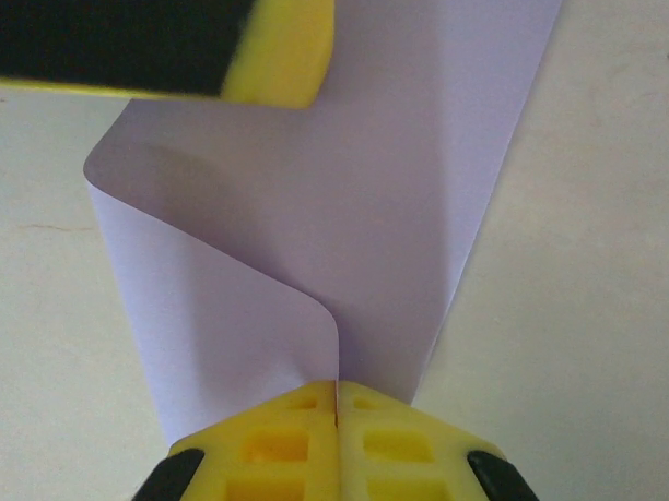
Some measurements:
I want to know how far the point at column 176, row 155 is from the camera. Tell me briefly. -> The distance between the lens and the point at column 176, row 155 is 11.6 cm.
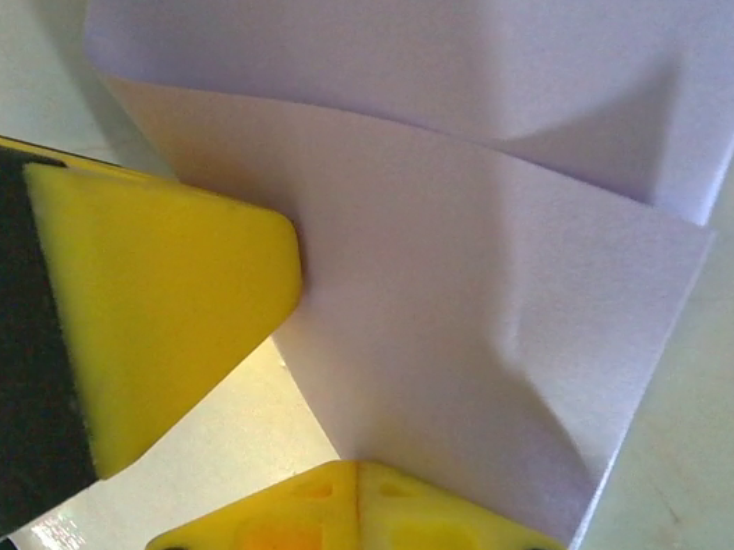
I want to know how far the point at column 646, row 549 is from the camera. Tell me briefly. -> The distance between the lens and the point at column 646, row 549 is 6.9 cm.
